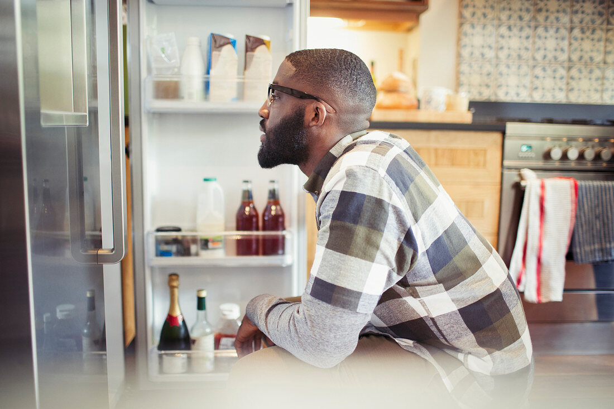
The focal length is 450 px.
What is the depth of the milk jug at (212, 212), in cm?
145.0
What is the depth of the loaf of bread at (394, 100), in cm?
194.1
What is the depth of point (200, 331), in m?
1.425
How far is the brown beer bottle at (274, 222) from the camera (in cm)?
147.9
